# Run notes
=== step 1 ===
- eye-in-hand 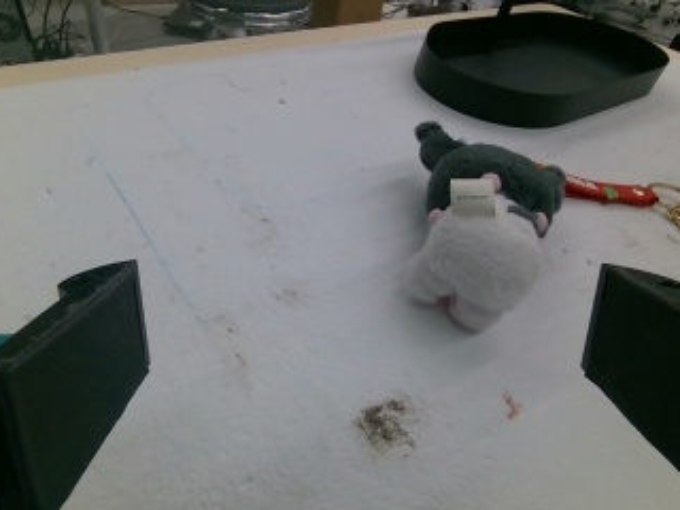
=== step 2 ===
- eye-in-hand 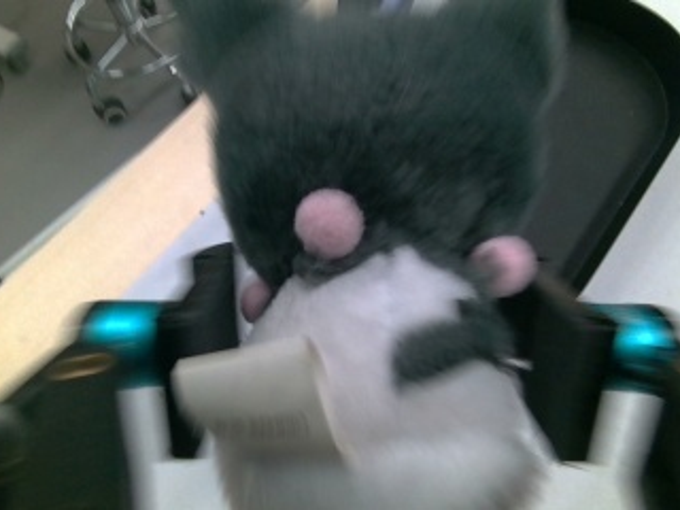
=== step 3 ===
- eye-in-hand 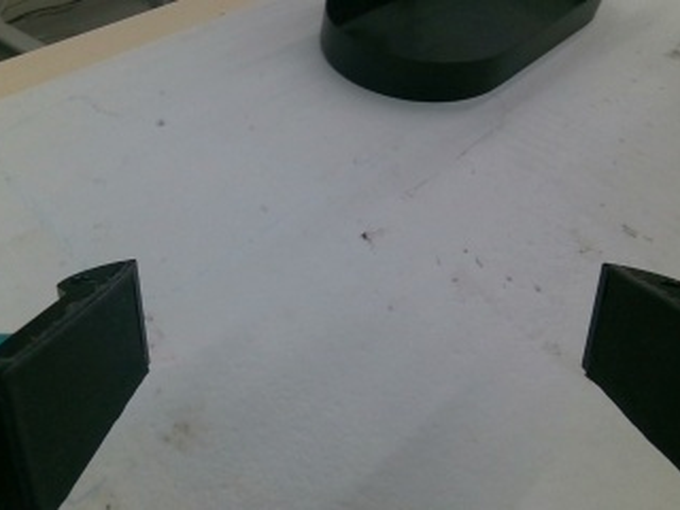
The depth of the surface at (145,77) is 31.9 cm.
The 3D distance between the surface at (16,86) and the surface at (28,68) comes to 2.2 cm.
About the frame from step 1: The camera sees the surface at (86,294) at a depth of 7.5 cm.
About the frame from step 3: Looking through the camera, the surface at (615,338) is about 9.2 cm away.
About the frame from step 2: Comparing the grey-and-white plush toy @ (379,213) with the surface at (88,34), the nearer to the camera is the grey-and-white plush toy @ (379,213).
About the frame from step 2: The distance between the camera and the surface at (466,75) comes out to 8.8 cm.
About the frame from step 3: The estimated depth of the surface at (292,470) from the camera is 17.1 cm.
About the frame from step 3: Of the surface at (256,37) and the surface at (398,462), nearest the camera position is the surface at (398,462).
